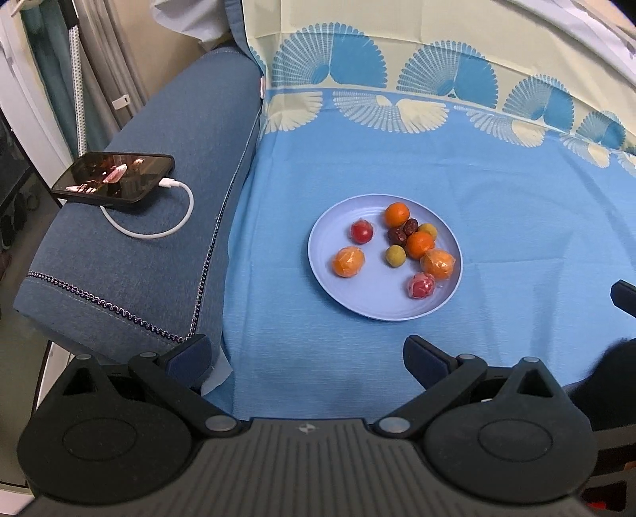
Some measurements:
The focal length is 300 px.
Seen from the camera, of point (502, 171) and point (430, 285) the further one is point (502, 171).
In this image, the depth of the plate located at (330, 255) is roughly 37.3cm.
Relative to the camera, the blue cloth located at (497, 207) sits at a depth of 41.7cm.
The camera sees the phone located at (115, 181) at a depth of 24.7cm.
The depth of the armrest located at (159, 278) is 24.9cm.
Point (427, 188) sits 45.0cm from the camera.
The estimated depth of point (305, 222) from the camera is 41.7cm.
Relative to point (167, 178), point (128, 100) is further back by 32.3cm.
